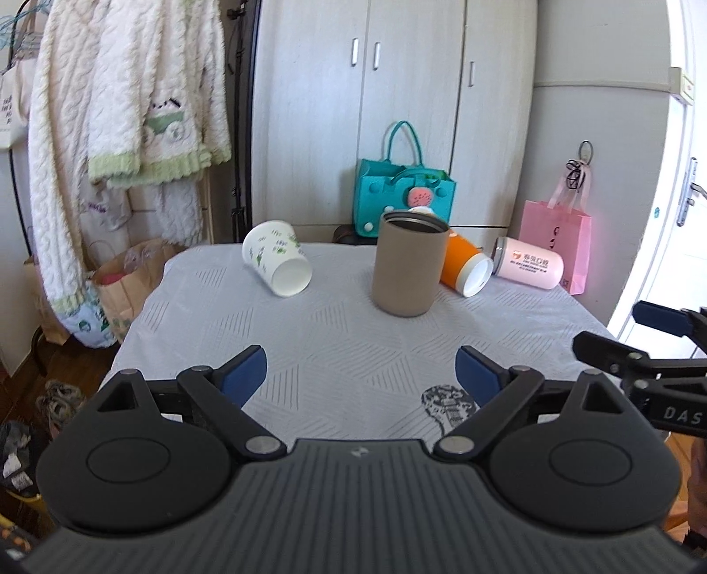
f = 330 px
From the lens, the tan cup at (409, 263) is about 32 centimeters away.
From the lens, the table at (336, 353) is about 29 centimeters away.
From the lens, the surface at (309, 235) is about 111 centimeters away.
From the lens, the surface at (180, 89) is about 57 centimeters away.
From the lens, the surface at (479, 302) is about 40 centimeters away.
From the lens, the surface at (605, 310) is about 78 centimeters away.
